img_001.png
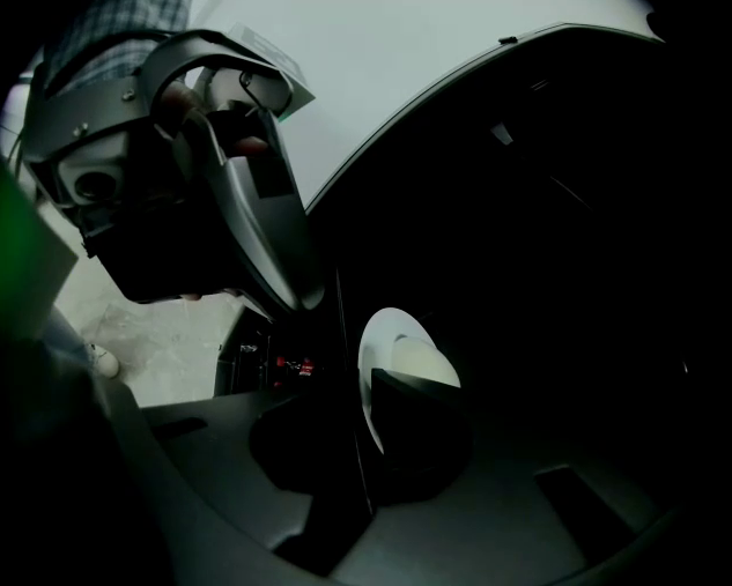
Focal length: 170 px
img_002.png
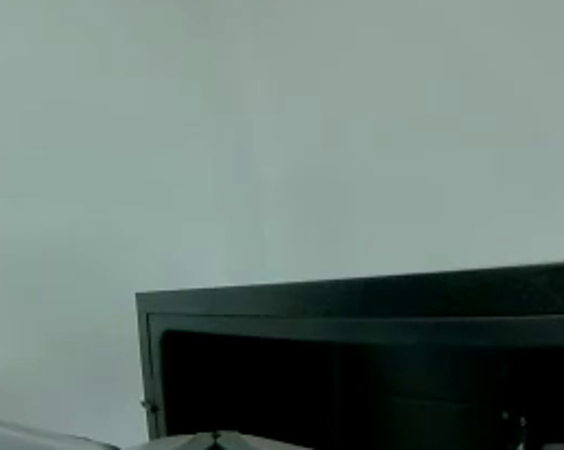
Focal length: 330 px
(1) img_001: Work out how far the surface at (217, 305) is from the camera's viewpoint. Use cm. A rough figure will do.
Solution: 56 cm.
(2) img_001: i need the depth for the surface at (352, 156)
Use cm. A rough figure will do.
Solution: 12 cm.
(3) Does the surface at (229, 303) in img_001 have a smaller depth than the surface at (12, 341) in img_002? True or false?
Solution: False.
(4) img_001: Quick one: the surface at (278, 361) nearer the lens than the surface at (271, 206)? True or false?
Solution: False.
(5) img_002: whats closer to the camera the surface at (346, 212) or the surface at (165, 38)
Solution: The surface at (346, 212).
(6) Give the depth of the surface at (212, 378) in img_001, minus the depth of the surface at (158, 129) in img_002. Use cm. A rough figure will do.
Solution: -24 cm.
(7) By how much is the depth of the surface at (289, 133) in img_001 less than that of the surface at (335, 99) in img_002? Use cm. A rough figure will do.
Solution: 41 cm.
